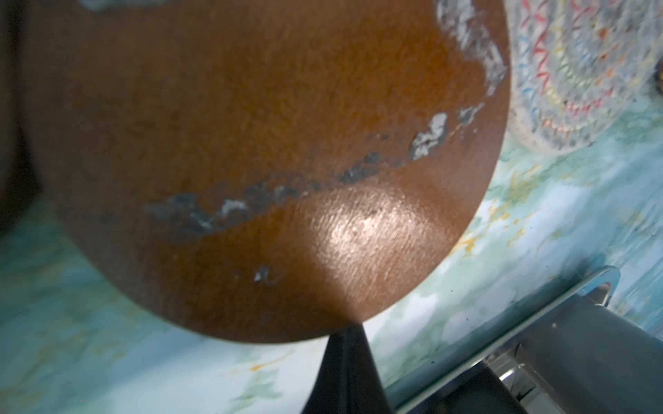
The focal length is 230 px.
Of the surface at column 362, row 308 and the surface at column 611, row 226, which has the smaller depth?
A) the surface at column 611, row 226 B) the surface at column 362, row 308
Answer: B) the surface at column 362, row 308
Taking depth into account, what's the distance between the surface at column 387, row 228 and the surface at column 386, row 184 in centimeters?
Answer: 1.3cm.
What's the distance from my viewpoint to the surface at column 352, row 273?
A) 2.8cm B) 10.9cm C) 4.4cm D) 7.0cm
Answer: D) 7.0cm
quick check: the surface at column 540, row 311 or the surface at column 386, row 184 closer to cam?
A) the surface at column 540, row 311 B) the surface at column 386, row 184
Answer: B) the surface at column 386, row 184
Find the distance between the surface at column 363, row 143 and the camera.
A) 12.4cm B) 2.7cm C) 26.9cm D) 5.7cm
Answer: D) 5.7cm
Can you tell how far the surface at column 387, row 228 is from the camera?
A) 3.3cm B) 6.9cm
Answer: B) 6.9cm
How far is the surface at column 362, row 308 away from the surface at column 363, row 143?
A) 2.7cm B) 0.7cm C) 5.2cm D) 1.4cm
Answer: C) 5.2cm
